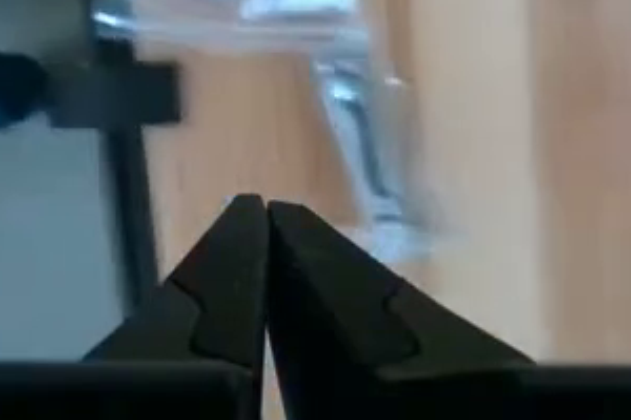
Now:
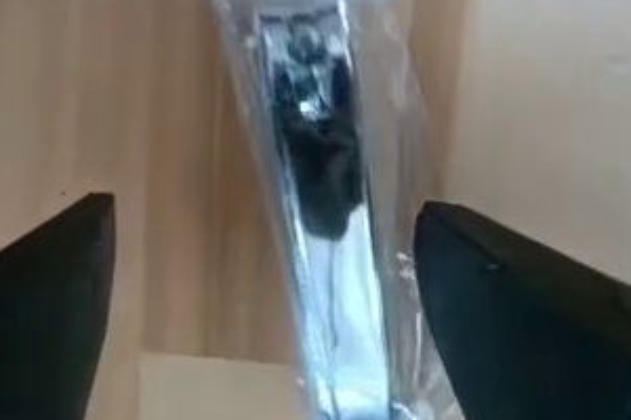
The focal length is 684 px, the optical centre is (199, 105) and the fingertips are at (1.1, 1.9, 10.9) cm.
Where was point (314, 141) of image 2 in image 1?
[354, 104]
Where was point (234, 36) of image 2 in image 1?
[310, 68]
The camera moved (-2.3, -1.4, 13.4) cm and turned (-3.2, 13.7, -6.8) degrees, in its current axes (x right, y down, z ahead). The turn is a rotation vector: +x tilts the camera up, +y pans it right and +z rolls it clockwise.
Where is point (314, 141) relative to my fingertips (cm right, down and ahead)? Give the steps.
Same point in image 1: (354, 104)
Lens distortion: small
Corrected for the turn = (354, 104) rotated by (3.2, -13.7, 6.8) degrees = (190, 75)
Disparity in x = 190 - 314 = -124 px
Pixels from centre = 190 - 199 = -9 px
Depth = (focal length × move right - pixels from centre × move ahead) / disparity = (684 × (-2.3) - (-9) × 13.4) / (-124) = (-1573.2 - (-120.6)) / (-124) = -1452.6 / (-124) = 11.7 cm
Right of the camera = (x - centre x) × depth / focal length = (314 - 199) × 11.7 / 684 = 2.0 cm
Down from the camera = (y - centre y) × depth / focal length = (141 - 105) × 11.7 / 684 = 0.6 cm
From the fingertips = (right, down, depth) - fingertips = (2.0, 0.6, 11.7) - (1.1, 1.9, 10.9) = (0.9, -1.3, 0.8) cm
Would closing now pinch that exact spot? maybe
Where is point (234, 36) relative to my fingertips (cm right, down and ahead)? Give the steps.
Same point in image 1: (310, 68)
Lens distortion: small
Corrected for the turn = (310, 68) rotated by (3.2, -13.7, 6.8) degrees = (152, 34)
Disparity in x = 152 - 234 = -82 px
Pixels from centre = 152 - 199 = -47 px
Depth = (focal length × move right - pixels from centre × move ahead) / disparity = (684 × (-2.3) - (-47) × 13.4) / (-82) = (-1573.2 - (-629.8)) / (-82) = -943.4 / (-82) = 11.5 cm
Right of the camera = (x - centre x) × depth / focal length = (234 - 199) × 11.5 / 684 = 0.6 cm
Down from the camera = (y - centre y) × depth / focal length = (36 - 105) × 11.5 / 684 = -1.2 cm
From the fingertips = (right, down, depth) - fingertips = (0.6, -1.2, 11.5) - (1.1, 1.9, 10.9) = (-0.5, -3.1, 0.6) cm
Would closing now pinch that exact spot? no
